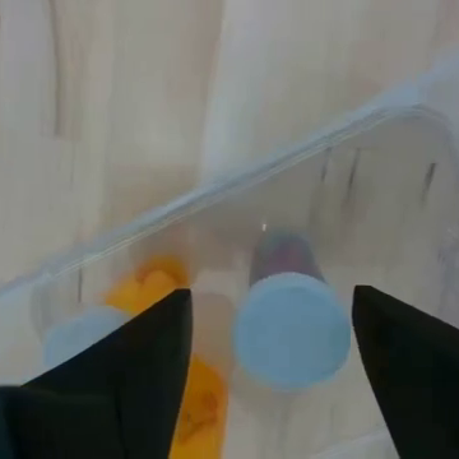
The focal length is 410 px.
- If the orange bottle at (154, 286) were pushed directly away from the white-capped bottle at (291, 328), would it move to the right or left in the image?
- left
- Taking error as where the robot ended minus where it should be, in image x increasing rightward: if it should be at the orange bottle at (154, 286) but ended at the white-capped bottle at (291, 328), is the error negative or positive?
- positive
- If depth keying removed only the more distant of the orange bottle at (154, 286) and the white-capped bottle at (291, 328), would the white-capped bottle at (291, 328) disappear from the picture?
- no
